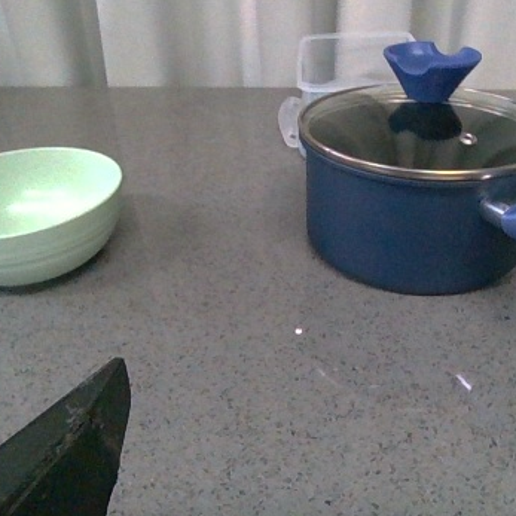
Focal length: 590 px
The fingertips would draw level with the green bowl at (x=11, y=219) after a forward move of 31 cm.
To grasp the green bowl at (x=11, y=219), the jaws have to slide left.
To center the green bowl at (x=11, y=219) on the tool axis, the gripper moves 23 cm to the left and 14 cm down.
